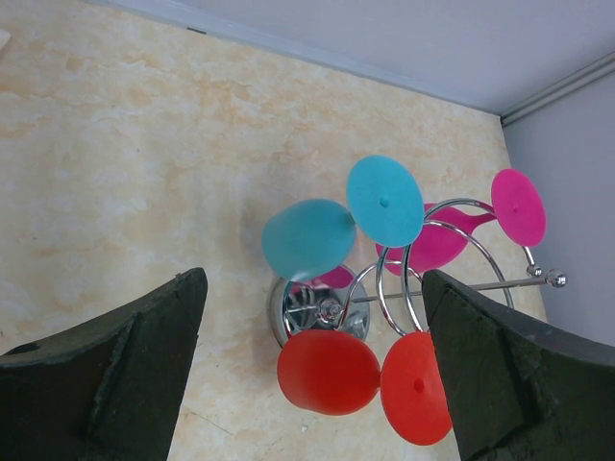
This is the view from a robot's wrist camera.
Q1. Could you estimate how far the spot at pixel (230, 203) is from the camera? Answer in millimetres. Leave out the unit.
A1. 482

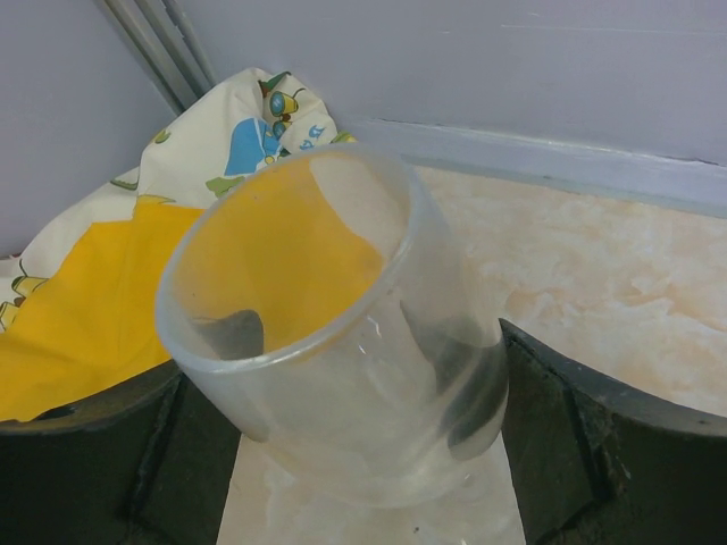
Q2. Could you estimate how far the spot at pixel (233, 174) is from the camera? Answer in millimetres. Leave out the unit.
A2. 292

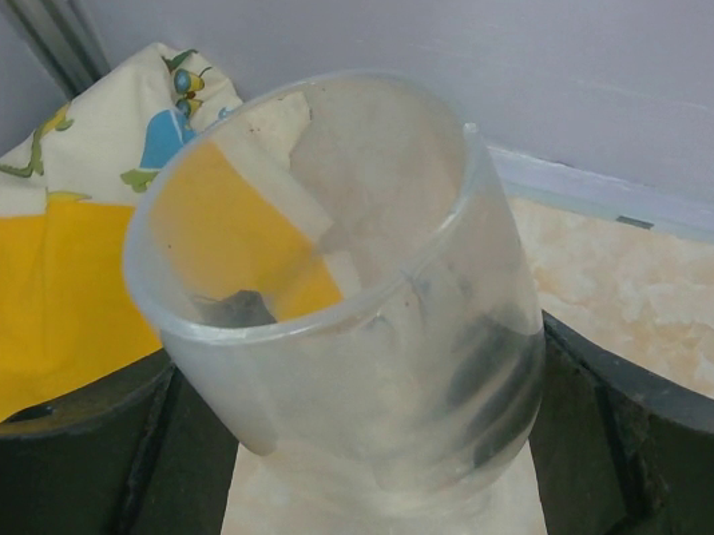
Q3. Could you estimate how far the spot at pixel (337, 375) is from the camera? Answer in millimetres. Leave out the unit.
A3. 83

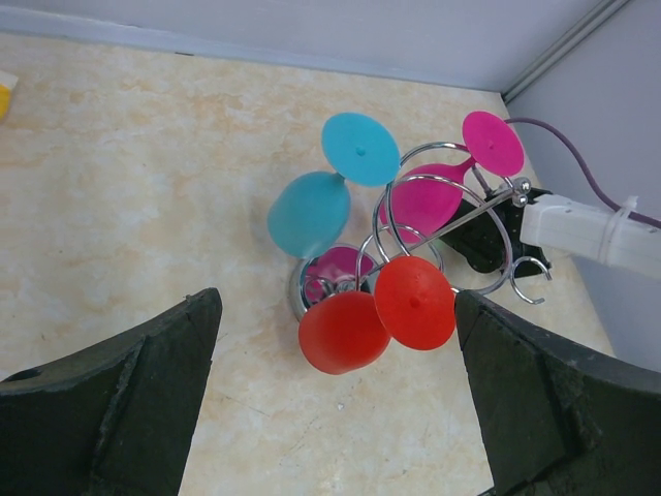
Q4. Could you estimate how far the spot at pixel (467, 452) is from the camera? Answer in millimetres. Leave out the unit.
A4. 556

